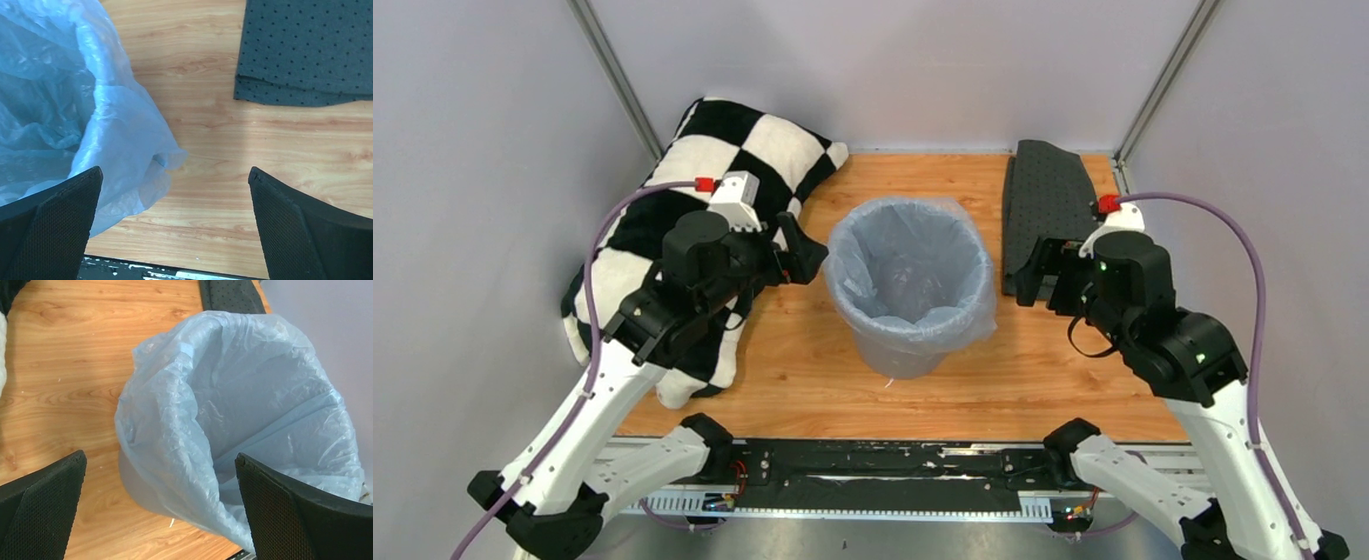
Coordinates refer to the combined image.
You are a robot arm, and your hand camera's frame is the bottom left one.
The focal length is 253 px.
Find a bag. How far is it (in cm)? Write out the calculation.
Location: (235, 385)
Edges: (123, 482), (333, 386)
Size in pixels = sqrt((333 - 123)^2 + (482 - 386)^2) = 231 px
Actual size ≈ 34.6 cm
Distance = focal length * actual size / size in pixels = 253 * 34.6 / 231 = 37.9 cm
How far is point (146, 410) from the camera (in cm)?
22.3
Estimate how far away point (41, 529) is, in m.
0.094
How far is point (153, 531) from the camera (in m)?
0.442
